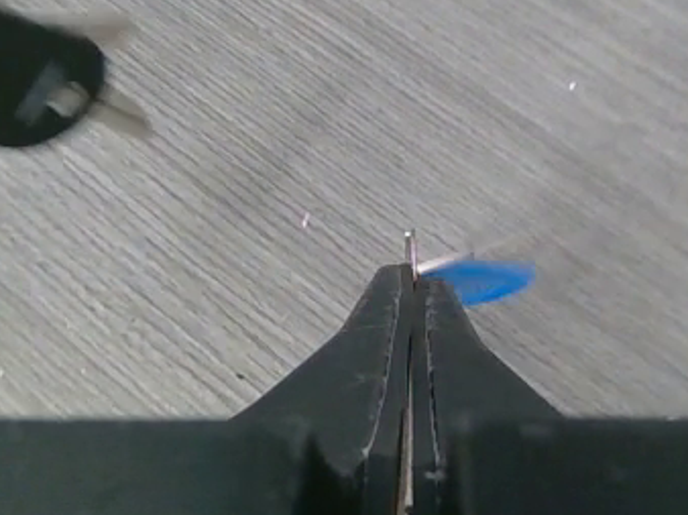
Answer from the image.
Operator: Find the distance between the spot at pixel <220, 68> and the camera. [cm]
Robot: The spot at pixel <220, 68> sits about 24.2 centimetres away.
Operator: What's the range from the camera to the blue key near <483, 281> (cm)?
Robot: Somewhere near 21.5 centimetres.
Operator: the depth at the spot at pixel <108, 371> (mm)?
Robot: Approximately 238 millimetres.
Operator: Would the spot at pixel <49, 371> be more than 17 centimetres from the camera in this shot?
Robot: yes
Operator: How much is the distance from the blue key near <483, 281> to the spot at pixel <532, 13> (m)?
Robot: It comes to 0.079 metres.
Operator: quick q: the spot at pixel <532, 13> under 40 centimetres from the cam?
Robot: yes
